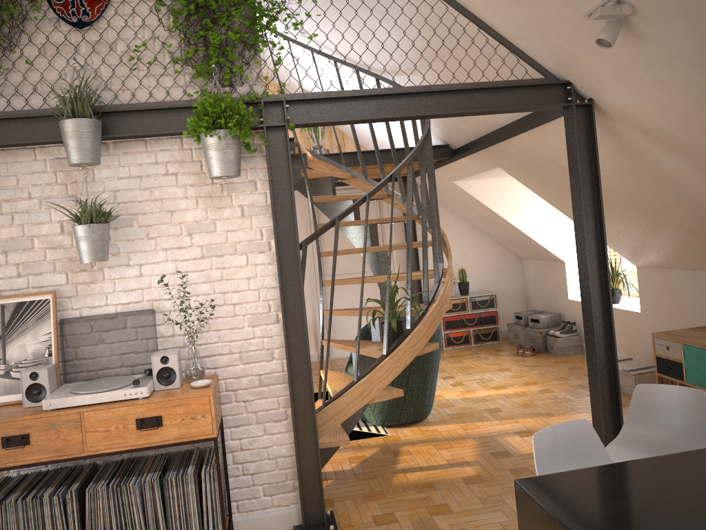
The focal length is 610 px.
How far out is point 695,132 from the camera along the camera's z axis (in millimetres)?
3473

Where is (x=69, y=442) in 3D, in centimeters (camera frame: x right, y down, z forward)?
(-139, 99, 299)

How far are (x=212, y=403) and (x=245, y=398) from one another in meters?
0.49

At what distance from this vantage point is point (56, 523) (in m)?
2.99

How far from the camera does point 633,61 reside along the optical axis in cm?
323

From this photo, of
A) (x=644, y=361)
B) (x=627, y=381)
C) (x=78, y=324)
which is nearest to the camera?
(x=78, y=324)

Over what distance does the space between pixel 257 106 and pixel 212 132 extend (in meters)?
0.41

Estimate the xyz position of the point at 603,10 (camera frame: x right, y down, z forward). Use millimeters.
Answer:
(1166, -1061, 2842)

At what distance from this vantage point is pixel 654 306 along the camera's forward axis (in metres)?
5.92

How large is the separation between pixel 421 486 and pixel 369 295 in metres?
4.56

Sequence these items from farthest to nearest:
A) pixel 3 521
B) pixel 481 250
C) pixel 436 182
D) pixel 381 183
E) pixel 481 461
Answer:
pixel 481 250 > pixel 436 182 > pixel 481 461 > pixel 381 183 > pixel 3 521

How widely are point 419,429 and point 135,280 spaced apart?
9.16 ft

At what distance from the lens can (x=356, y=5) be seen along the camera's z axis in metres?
4.62

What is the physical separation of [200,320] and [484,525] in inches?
76.7

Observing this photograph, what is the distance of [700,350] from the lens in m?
4.49

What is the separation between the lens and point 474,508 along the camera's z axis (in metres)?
3.62

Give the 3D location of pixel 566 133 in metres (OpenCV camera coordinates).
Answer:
(1.36, -0.67, 3.90)

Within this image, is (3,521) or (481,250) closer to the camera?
(3,521)

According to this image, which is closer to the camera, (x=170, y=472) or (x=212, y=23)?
(x=170, y=472)

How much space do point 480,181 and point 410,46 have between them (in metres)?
3.05

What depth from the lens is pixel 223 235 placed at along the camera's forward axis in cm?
356

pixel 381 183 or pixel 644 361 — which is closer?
pixel 381 183

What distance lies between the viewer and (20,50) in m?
3.39
